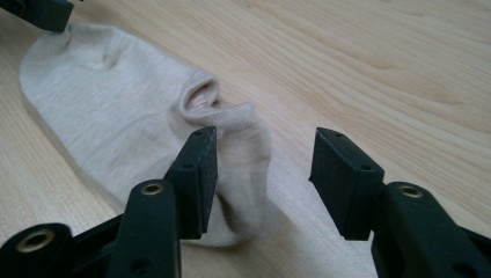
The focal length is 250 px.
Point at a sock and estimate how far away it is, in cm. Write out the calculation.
Position in the image: (119, 101)
Endpoints: (111, 203), (181, 62)
Size in the image = √((181 - 111)² + (203 - 62)²) = 157 px
Physical size ≈ 8.8 cm
Distance = focal length × physical size / size in the image = 250 × 8.8 / 157 = 14.0 cm
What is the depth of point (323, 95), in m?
0.173
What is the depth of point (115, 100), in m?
0.139
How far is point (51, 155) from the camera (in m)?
0.137
